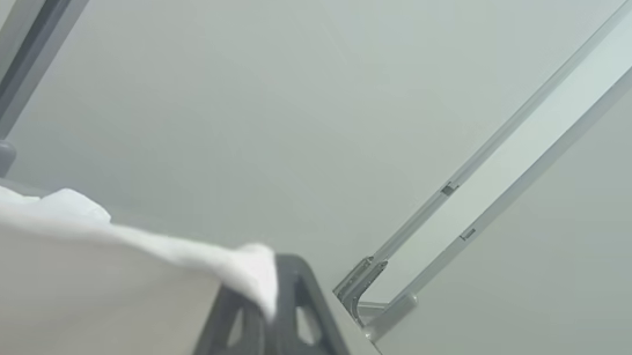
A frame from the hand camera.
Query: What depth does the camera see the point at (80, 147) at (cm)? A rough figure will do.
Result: 79cm
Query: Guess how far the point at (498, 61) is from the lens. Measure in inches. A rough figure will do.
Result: 45in
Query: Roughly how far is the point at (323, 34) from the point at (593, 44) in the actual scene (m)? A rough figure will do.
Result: 0.70m
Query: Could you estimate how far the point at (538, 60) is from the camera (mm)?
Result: 1210mm
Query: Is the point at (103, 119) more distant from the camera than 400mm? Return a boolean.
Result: true
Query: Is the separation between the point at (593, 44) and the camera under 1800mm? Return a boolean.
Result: true
